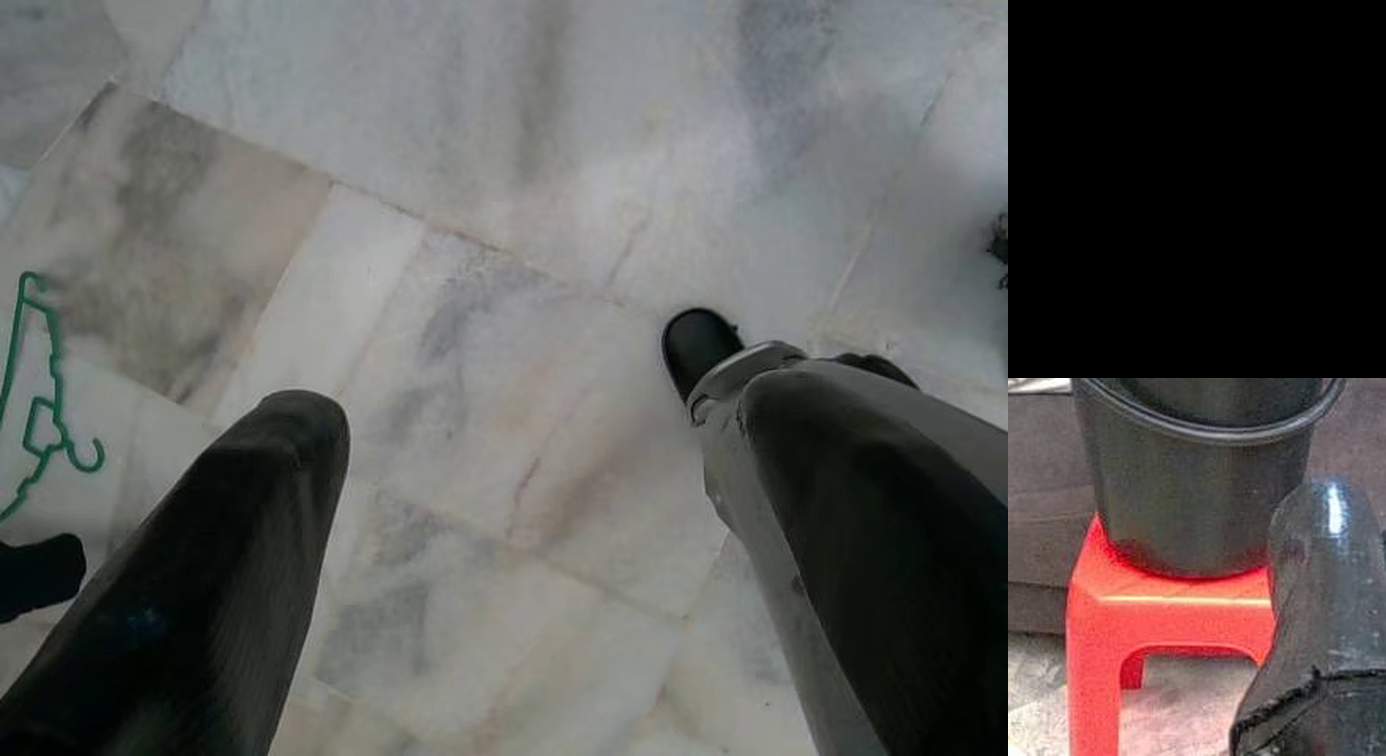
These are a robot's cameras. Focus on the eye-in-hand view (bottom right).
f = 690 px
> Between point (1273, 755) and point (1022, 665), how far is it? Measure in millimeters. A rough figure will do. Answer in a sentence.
Going straight from point (1022, 665) to point (1273, 755) covers 1268 mm.
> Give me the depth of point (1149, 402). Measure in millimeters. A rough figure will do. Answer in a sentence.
Point (1149, 402) lies at roughly 639 mm from the camera.
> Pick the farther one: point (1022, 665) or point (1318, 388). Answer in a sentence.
Comparing point (1022, 665) with point (1318, 388), the object at greater depth is point (1022, 665).
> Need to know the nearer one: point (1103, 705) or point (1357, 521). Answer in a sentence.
Of point (1103, 705) and point (1357, 521), the shallower in depth is point (1357, 521).
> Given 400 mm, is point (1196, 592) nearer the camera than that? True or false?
false
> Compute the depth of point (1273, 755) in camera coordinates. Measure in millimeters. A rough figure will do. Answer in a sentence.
Point (1273, 755) has a depth from the camera of 60 mm.
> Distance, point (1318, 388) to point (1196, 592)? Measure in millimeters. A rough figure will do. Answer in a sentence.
From point (1318, 388) to point (1196, 592) it is 247 mm.
